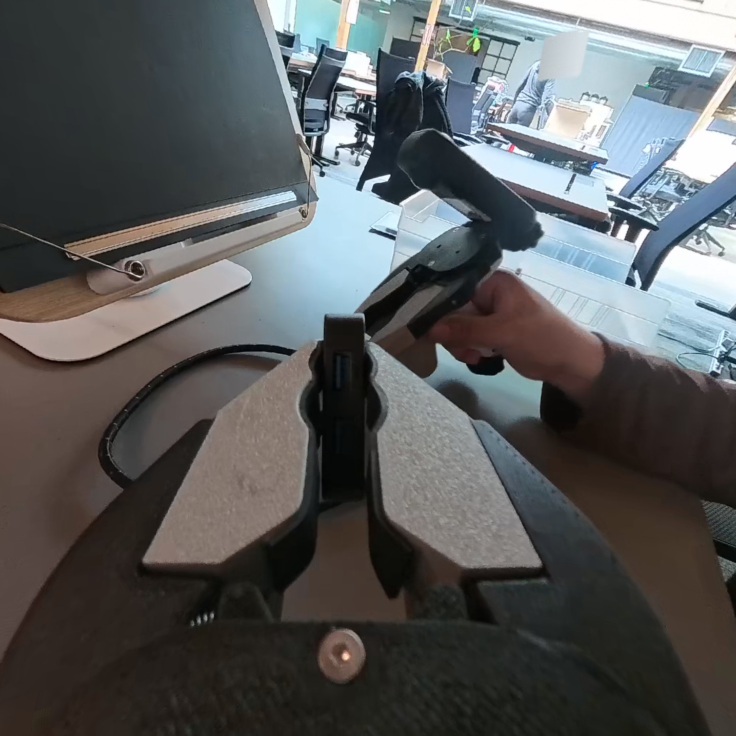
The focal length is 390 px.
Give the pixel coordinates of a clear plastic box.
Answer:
[536, 283]

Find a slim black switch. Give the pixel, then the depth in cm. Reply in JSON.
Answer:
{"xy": [342, 399], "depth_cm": 11.9}

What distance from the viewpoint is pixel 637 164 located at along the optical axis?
5066 mm

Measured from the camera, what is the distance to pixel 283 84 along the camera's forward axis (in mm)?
374

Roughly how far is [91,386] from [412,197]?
37.5 centimetres

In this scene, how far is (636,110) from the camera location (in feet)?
16.277

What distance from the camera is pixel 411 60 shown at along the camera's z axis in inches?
84.57

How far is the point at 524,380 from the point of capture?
42.6 centimetres

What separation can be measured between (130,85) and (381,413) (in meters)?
0.265

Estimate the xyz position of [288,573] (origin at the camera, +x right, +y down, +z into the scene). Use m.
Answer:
(-0.015, 0.039, 0.072)

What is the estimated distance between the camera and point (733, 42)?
16.898 ft

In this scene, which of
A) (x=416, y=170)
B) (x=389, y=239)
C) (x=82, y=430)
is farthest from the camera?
(x=389, y=239)

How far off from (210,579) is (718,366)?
127.43 inches

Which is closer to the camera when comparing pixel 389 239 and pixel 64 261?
pixel 64 261

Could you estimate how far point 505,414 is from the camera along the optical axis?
0.365 metres

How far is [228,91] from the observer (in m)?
0.302

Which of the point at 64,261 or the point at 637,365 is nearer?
the point at 64,261

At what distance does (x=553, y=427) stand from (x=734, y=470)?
125 mm

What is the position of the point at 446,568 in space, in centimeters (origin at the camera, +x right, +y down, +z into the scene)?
(1.2, 3.3, 6.4)
